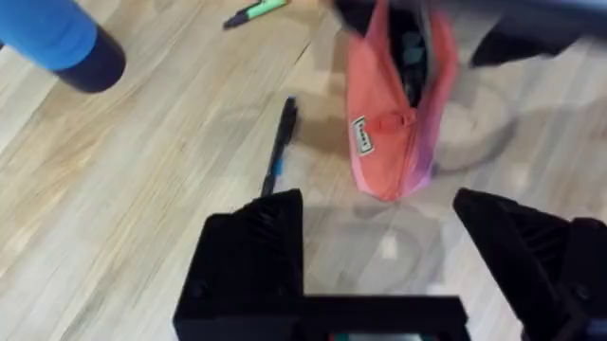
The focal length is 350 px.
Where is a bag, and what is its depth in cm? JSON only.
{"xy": [382, 119], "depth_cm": 31.7}
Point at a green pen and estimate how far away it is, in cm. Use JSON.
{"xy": [232, 22], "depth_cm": 40.9}
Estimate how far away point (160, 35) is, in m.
0.415
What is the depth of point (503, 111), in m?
0.386
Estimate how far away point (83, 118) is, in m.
0.396
